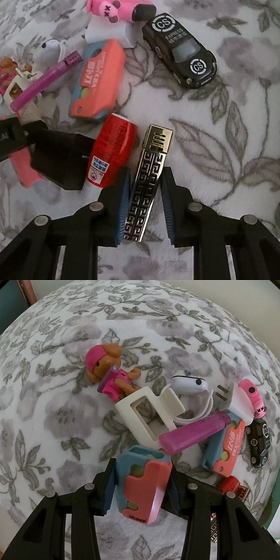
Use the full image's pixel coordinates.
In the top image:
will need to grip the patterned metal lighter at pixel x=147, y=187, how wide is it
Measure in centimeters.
1.5 centimeters
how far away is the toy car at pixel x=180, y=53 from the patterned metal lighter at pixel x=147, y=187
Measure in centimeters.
9.3 centimeters
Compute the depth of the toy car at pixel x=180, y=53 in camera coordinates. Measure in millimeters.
119 millimeters
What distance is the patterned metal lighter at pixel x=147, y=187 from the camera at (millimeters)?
107 millimeters
